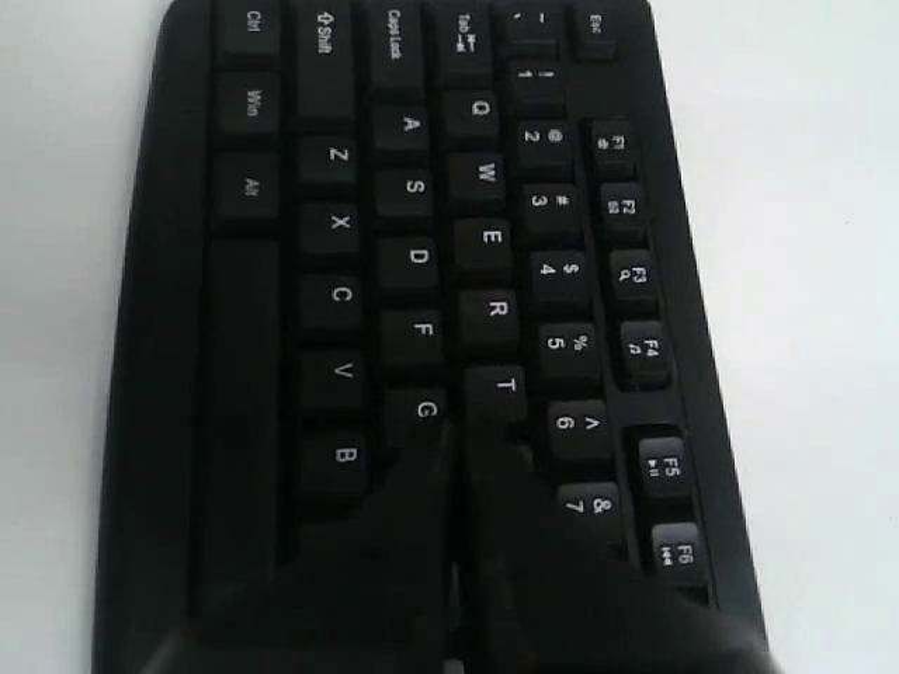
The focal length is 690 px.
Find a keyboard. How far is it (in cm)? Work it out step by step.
Position in the image: (410, 214)
Opposite edges: (117, 339), (700, 297)
Apparent size = √((700 − 117)² + (339 − 297)²) = 585 px
Real size ≈ 14.4 cm
Distance from the camera = focal length × real size / apparent size = 690 × 14.4 / 585 = 17.0 cm
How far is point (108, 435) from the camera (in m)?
0.160
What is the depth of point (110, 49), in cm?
19.8
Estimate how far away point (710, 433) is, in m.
0.168
